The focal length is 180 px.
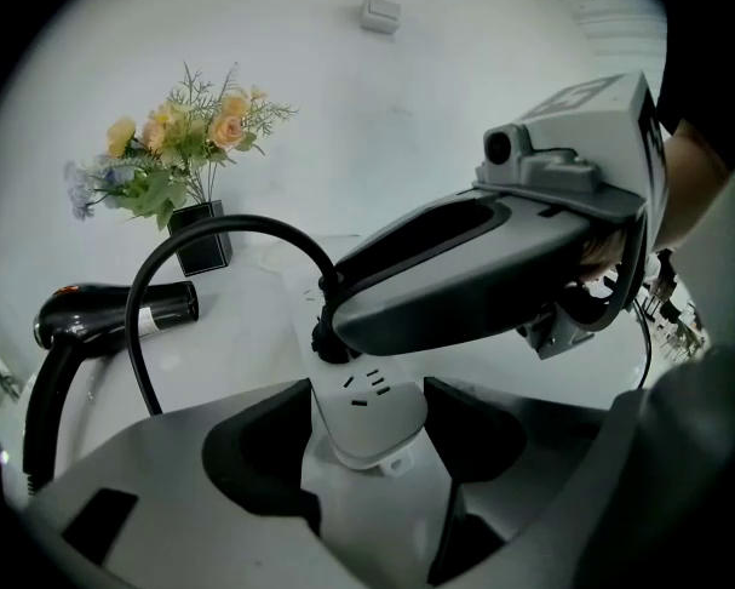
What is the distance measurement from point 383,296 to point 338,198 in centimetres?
43.2

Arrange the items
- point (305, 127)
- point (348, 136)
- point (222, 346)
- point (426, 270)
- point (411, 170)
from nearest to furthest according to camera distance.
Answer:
1. point (426, 270)
2. point (222, 346)
3. point (305, 127)
4. point (348, 136)
5. point (411, 170)

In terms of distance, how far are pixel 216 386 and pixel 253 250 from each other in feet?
1.082

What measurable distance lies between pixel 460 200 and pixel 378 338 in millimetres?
93

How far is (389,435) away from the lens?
0.072m

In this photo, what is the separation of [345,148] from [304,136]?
9.8cm

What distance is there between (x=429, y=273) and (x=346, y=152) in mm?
452

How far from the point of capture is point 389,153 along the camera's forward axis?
15.38 inches

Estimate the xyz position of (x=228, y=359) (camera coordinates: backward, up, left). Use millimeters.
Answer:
(-141, -61, 130)

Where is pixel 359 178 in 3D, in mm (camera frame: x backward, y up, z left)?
(-404, 285, 21)

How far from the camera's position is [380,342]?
0.064 m

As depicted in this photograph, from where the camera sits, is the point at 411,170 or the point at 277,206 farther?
the point at 411,170

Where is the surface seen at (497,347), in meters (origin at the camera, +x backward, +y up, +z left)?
(-0.183, -0.062, -0.151)

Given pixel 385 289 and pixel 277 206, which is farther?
pixel 277 206

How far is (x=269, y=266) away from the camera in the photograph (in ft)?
0.982

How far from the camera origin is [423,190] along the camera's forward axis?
18.48 inches

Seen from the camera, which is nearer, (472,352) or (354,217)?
(472,352)

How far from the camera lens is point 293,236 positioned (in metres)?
0.070

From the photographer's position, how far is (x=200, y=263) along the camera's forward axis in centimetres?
26.4

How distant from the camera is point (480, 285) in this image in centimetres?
5.0

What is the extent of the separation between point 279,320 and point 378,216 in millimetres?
392

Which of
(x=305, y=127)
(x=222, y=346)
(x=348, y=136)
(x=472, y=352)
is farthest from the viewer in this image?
(x=348, y=136)

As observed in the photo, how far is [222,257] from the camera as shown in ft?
0.927
